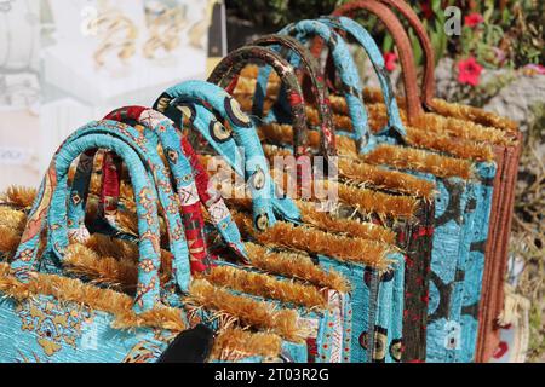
<question>Of the turquoise handbag @ 445,234 and the arched rigid handle @ 57,214, which is a longer way from the camera?
(A) the arched rigid handle
(B) the turquoise handbag</question>
<answer>(B)</answer>
<question>dist the handbag @ 453,256 to the turquoise handbag @ 445,234?
(A) 0.03 meters
(B) 0.08 meters
(C) 0.13 meters
(D) 0.05 meters</question>
<answer>(A)</answer>
<question>What distance separates the handbag @ 453,256 from the camera?
(A) 1.48 meters
(B) 3.16 meters</question>
<answer>(A)</answer>
<question>depth from camera for the surface at 323,282
(A) 5.05 meters
(B) 1.20 meters
(C) 10.33 meters
(D) 2.46 meters</question>
<answer>(B)</answer>
<question>How far off is the surface at 367,255 from whoever took this picture?
(A) 1.24 meters
(B) 0.83 meters
(C) 1.86 meters</question>
<answer>(A)</answer>
<question>quick q: the surface at 81,185 farther from cam than the surface at 284,168?
(A) Yes
(B) No</question>
<answer>(B)</answer>
<question>What is the distance between the surface at 367,255 and the arched rigid handle @ 57,214, measured point to point?
(A) 0.30 meters
(B) 0.21 meters</question>
<answer>(A)</answer>
